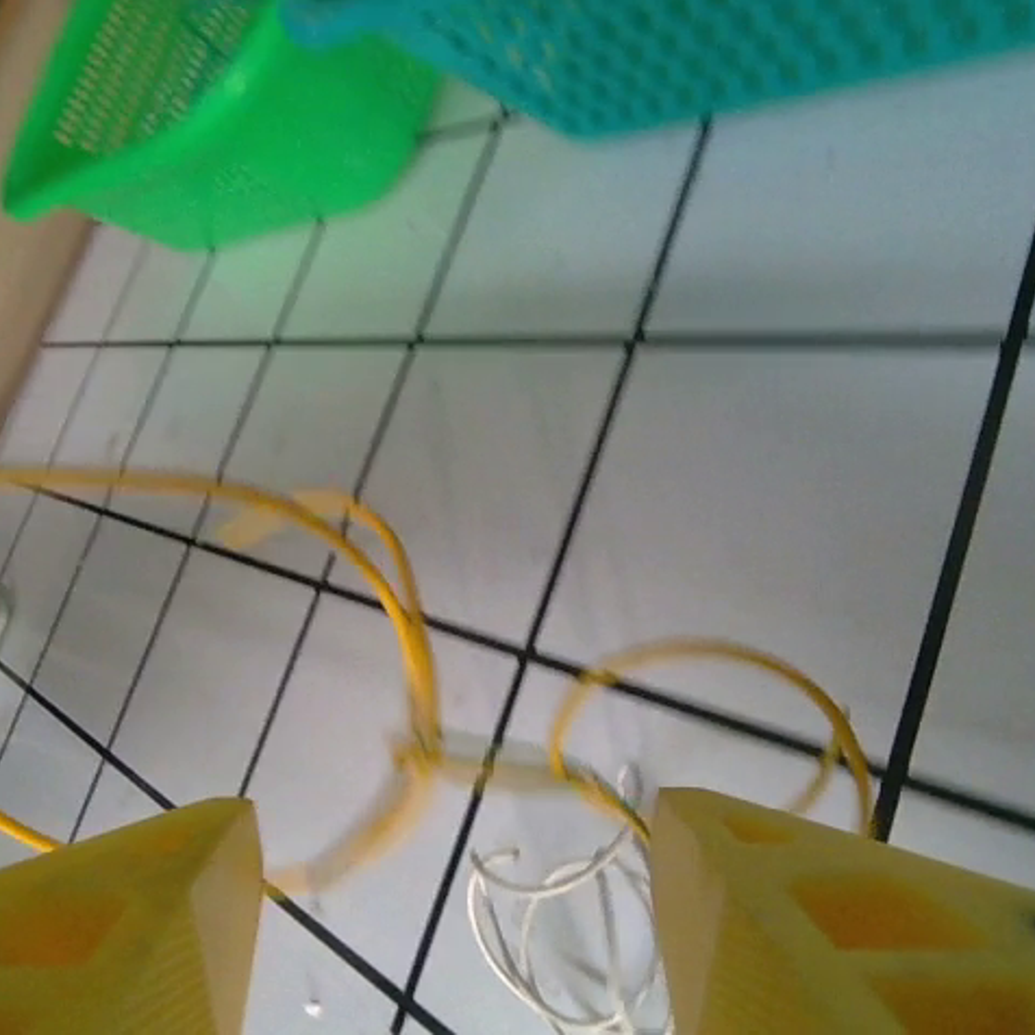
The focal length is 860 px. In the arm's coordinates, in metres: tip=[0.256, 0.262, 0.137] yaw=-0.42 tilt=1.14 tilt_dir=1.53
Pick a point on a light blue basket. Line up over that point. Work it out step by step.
Light blue basket: pixel (590, 61)
Going straight down, the gripper lands at: (835, 925)
Offset right in the image ≈ 0.006 m, after correcting for the viewing angle (in raw pixels, the point is left of the landing spot)
Offset up in the image ≈ 0.216 m
Image right, in the arm's axes = (cos(yaw), sin(yaw)) = (cos(-0.42), sin(-0.42)) = (0.913, -0.408)
Image up, in the arm's axes = (-sin(yaw), cos(yaw)) = (0.408, 0.913)
Move = offset right × image right + offset up × image up = 0.006 × (0.913, -0.408) + 0.216 × (0.408, 0.913) = (0.094, 0.195) m
Target = tip + move = (0.256, 0.262) + (0.094, 0.195) = (0.350, 0.457) m
Length of the move = √(0.094² + 0.195²) = 0.216 m
Lined up already (within 0.02 m)? 0.216 ≥ 0.02, so no
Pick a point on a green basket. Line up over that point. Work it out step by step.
Green basket: pixel (194, 131)
Going straight down, the gripper lands at: (835, 925)
Offset right in the image ≈ -0.125 m
Offset up in the image ≈ 0.260 m
Image right, in the arm's axes = (cos(yaw), sin(yaw)) = (cos(-0.42), sin(-0.42)) = (0.913, -0.408)
Image up, in the arm's axes = (-sin(yaw), cos(yaw)) = (0.408, 0.913)
Move = offset right × image right + offset up × image up = -0.125 × (0.913, -0.408) + 0.260 × (0.408, 0.913) = (-0.008, 0.288) m
Target = tip + move = (0.256, 0.262) + (-0.008, 0.288) = (0.248, 0.550) m
Length of the move = √((-0.008)² + 0.288²) = 0.288 m
Lined up already (within 0.02 m)? 0.288 ≥ 0.02, so no
